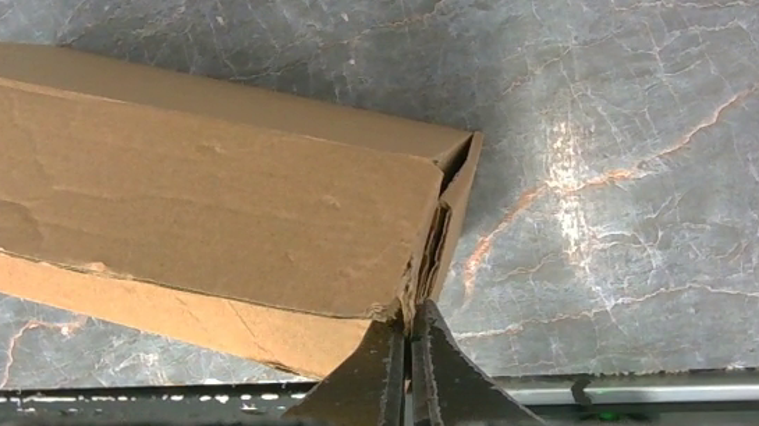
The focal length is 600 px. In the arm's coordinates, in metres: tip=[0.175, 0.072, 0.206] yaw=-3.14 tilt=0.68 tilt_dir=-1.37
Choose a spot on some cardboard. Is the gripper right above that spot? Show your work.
Cardboard: at (229, 215)
Going straight down, the gripper lands at: (469, 196)
Error right in the picture ≈ -0.048 m
Error up in the picture ≈ 0.022 m (measured parallel to the ground, though from here the point appears below the landing spot)
Picture right, in the arm's axes = (cos(yaw), sin(yaw)) = (cos(-3.14), sin(-3.14)) = (-1.000, -0.002)
Picture up, in the arm's axes = (-sin(yaw), cos(yaw)) = (0.002, -1.000)
Move = error right × picture right + error up × picture up = -0.048 × (-1.000, -0.002) + 0.022 × (0.002, -1.000) = (0.048, -0.022) m
Target = tip + move = (0.175, 0.072) + (0.048, -0.022) = (0.223, 0.050) m
Length of the move = √(0.048² + (-0.022)²) = 0.053 m
Lined up (within 0.02 m)? 0.053 ≥ 0.02, so no
